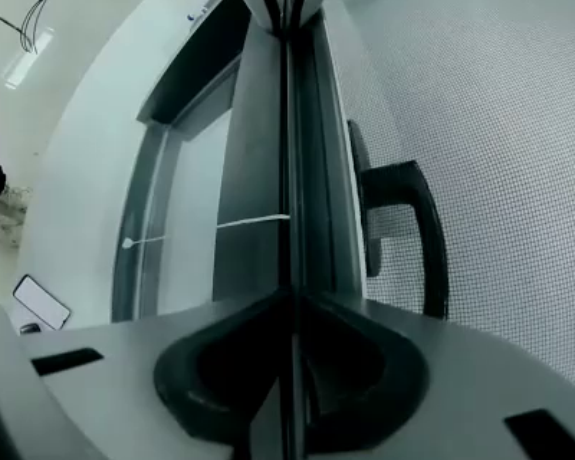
Q1. How far is the bar near (288, 145) from where the picture was taken? Tell me briefly.
A1. Relative to the camera, the bar near (288, 145) sits at a depth of 0.132m.

Q2. If I'm looking through this camera, how far away is pixel (483, 62)? Tell me briefly.
A2. From the viewpoint of this photo, pixel (483, 62) is 0.111m away.

Q3. Who's farther from the camera here, pixel (348, 258) or pixel (421, 145)? Tell me briefly.
A3. Depth comparison of pixel (348, 258) and pixel (421, 145): the farther is pixel (421, 145).

Q4. pixel (296, 217) further than 0.2m from cam
A4. No.

